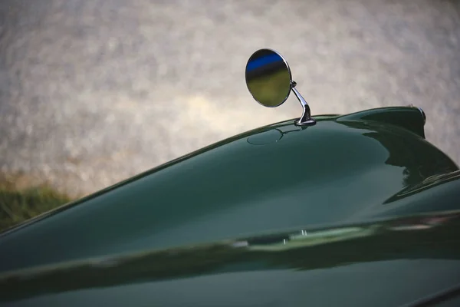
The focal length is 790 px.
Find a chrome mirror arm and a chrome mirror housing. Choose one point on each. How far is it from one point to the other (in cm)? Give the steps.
Chrome mirror arm: pixel (305, 109), depth ≈ 146.4 cm
Chrome mirror housing: pixel (274, 82), depth ≈ 146.7 cm
Offset in the image plane ≈ 7.7 cm
Depth offset = 146.7 − 146.4 = 0.3 cm
Straight-line distance = √(offset in the image plane² + depth offset²) = √(7.7² + 0.3²) = 7.7 cm
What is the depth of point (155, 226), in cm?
112.7
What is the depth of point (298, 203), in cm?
119.0
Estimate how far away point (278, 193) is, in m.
1.205
